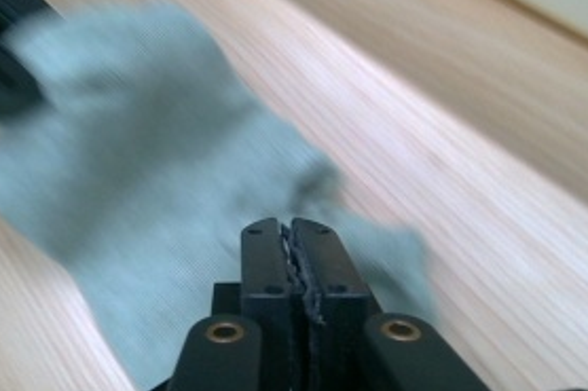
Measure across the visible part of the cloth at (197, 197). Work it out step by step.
True size ≈ 8.1 cm
Edges: (91, 306), (275, 117)
Size in pixels = √((275 - 91)² + (306 - 117)²) = 264 px
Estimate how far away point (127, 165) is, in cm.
11.6
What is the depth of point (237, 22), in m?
0.170
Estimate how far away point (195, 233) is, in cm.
11.8
